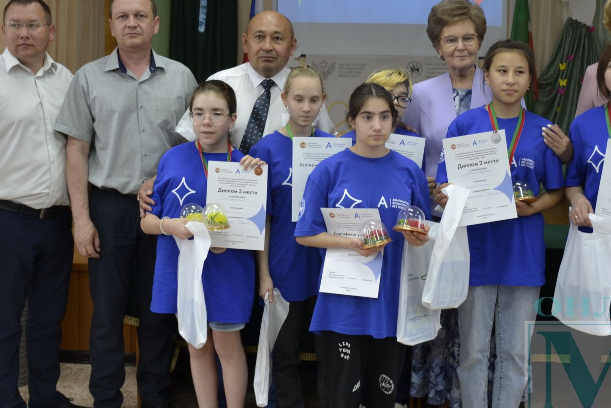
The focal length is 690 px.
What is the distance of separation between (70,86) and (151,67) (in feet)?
1.11

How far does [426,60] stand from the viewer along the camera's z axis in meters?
5.21

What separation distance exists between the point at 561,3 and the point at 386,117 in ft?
11.4

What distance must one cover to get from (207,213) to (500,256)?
110cm

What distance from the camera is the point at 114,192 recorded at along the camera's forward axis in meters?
2.90

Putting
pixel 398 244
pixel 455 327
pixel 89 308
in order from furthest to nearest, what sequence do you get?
pixel 89 308, pixel 455 327, pixel 398 244

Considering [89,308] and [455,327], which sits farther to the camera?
[89,308]

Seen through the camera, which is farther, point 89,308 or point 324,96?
point 89,308

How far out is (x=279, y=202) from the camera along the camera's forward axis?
8.92 ft

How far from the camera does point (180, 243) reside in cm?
258

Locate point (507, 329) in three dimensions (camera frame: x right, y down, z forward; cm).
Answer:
(77, 47, 263)

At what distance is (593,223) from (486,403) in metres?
0.82

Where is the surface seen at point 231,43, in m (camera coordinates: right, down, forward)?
(-0.57, -1.24, 5.34)

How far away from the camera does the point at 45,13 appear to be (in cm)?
292

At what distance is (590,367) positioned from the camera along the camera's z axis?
2807mm

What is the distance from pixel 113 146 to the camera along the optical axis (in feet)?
9.39

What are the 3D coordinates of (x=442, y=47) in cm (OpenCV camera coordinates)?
(56, -64, 279)

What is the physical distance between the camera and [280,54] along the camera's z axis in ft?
9.79

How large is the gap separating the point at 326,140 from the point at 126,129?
0.86 m

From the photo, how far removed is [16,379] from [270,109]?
1.53 metres

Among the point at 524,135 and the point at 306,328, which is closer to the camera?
the point at 524,135

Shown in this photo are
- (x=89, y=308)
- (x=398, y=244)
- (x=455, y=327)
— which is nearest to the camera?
(x=398, y=244)

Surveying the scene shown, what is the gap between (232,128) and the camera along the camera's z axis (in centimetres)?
293
